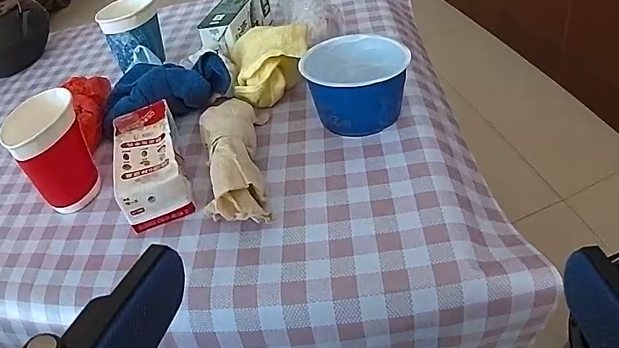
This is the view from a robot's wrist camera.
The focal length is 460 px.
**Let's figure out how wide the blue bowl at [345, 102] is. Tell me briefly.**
About 7.1 centimeters.

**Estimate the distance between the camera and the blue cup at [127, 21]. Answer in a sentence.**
That's 40.7 centimeters.

